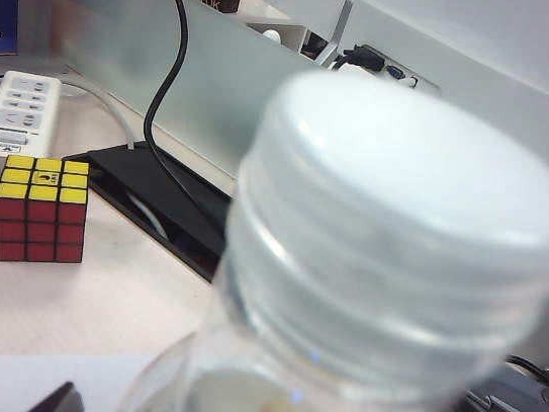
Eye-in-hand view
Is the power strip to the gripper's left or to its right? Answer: Left.
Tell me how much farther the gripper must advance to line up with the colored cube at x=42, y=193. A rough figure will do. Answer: 22 cm.
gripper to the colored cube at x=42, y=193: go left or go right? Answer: Left.
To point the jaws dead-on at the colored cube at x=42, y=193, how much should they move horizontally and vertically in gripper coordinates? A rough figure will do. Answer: Left by 18 cm and down by 8 cm.
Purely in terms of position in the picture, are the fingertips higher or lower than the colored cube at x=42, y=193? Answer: Lower.
